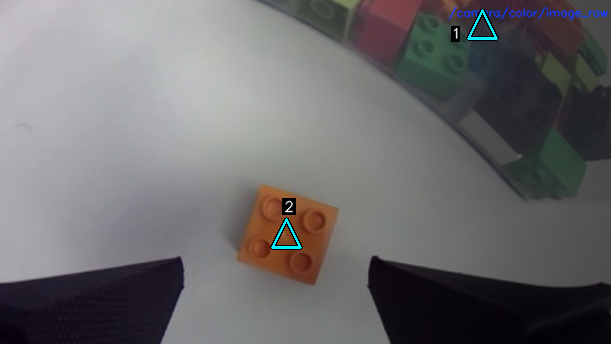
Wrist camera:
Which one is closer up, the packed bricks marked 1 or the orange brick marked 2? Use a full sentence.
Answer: Comparing how far the packed bricks marked 1 and the orange brick marked 2 are from the camera, the nearer is the packed bricks.
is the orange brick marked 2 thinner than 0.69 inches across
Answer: nope
